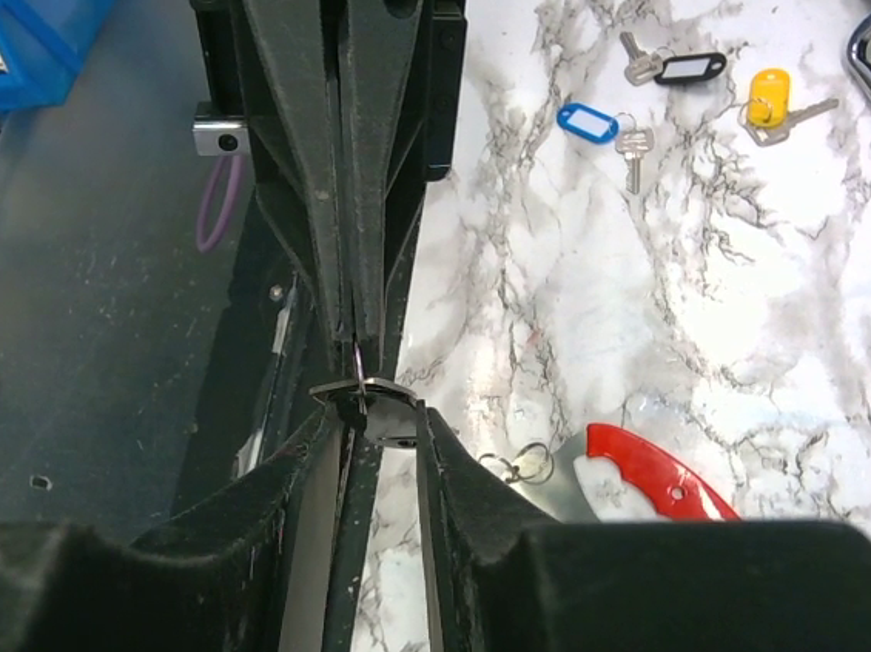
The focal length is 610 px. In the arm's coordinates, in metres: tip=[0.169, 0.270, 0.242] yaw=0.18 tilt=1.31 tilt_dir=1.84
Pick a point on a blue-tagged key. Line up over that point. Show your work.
Blue-tagged key: at (585, 122)
Spot straight below the gripper: (377, 422)
Offset right in the picture ≈ 0.075 m
Offset up in the picture ≈ 0.275 m
Picture right, in the arm's axes = (cos(yaw), sin(yaw)) = (cos(0.18), sin(0.18)) = (0.984, 0.179)
Picture up, in the arm's axes = (-sin(yaw), cos(yaw)) = (-0.179, 0.984)
Move = offset right × picture right + offset up × picture up = 0.075 × (0.984, 0.179) + 0.275 × (-0.179, 0.984) = (0.025, 0.284) m
Target = tip + move = (0.169, 0.270) + (0.025, 0.284) = (0.194, 0.554) m
Length of the move = √(0.025² + 0.284²) = 0.285 m
Already lined up (within 0.02 m)? 0.285 ≥ 0.02, so no
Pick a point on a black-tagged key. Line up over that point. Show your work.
Black-tagged key: at (691, 68)
Spot straight below the gripper: (377, 422)
Offset right in the picture ≈ 0.149 m
Offset up in the picture ≈ 0.293 m
Picture right, in the arm's axes = (cos(yaw), sin(yaw)) = (cos(0.18), sin(0.18)) = (0.984, 0.179)
Picture up, in the arm's axes = (-sin(yaw), cos(yaw)) = (-0.179, 0.984)
Move = offset right × picture right + offset up × picture up = 0.149 × (0.984, 0.179) + 0.293 × (-0.179, 0.984) = (0.094, 0.315) m
Target = tip + move = (0.169, 0.270) + (0.094, 0.315) = (0.263, 0.585) m
Length of the move = √(0.094² + 0.315²) = 0.329 m
Already lined up (within 0.02 m)? 0.329 ≥ 0.02, so no
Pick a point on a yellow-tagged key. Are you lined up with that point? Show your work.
Yellow-tagged key: at (770, 85)
Spot straight below the gripper: (377, 422)
Offset right in the picture ≈ 0.192 m
Offset up in the picture ≈ 0.268 m
Picture right, in the arm's axes = (cos(yaw), sin(yaw)) = (cos(0.18), sin(0.18)) = (0.984, 0.179)
Picture up, in the arm's axes = (-sin(yaw), cos(yaw)) = (-0.179, 0.984)
Move = offset right × picture right + offset up × picture up = 0.192 × (0.984, 0.179) + 0.268 × (-0.179, 0.984) = (0.141, 0.298) m
Target = tip + move = (0.169, 0.270) + (0.141, 0.298) = (0.310, 0.568) m
Length of the move = √(0.141² + 0.298²) = 0.330 m
Lined up (within 0.02 m)? 0.330 ≥ 0.02, so no
